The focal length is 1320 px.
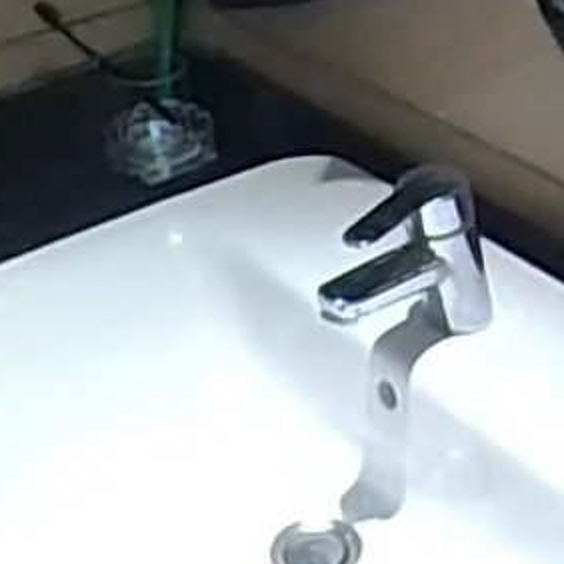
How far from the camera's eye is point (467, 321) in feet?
2.816

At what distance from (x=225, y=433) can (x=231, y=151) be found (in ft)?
1.382

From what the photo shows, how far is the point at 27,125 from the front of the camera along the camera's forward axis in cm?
126.9

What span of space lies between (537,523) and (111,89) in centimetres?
65.8

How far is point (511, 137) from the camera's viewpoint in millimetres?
976

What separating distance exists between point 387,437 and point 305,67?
1.362ft

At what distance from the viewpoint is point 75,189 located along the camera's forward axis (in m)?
1.298

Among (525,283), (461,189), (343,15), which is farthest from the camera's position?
(343,15)

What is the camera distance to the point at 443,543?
88.1 centimetres

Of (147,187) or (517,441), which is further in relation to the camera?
(147,187)

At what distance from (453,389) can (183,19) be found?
540 mm

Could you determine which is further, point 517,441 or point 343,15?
point 343,15

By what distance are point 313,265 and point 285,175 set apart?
13.0cm

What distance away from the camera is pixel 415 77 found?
41.71 inches

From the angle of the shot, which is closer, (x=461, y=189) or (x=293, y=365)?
(x=461, y=189)

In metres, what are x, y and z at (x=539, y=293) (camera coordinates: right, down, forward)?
(0.176, 0.008, 0.892)

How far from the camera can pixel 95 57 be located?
127.8 centimetres

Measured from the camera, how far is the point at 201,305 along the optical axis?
3.274ft

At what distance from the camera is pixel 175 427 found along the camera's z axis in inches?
39.01

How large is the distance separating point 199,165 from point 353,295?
0.523 meters

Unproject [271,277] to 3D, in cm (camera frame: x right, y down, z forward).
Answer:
(-0.8, -0.4, 99.0)

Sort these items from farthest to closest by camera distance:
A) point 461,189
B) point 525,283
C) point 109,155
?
point 109,155 → point 525,283 → point 461,189

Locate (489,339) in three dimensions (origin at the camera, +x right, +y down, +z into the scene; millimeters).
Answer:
(145, 40, 916)
